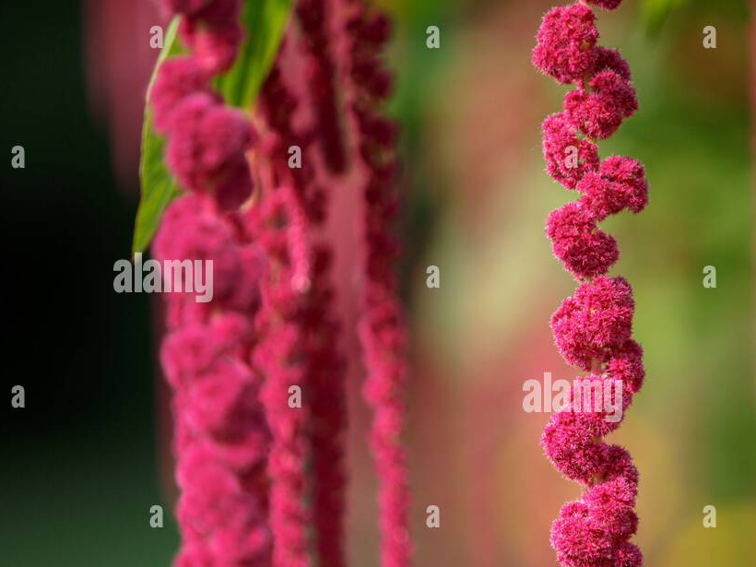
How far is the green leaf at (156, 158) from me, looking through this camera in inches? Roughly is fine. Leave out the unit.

18

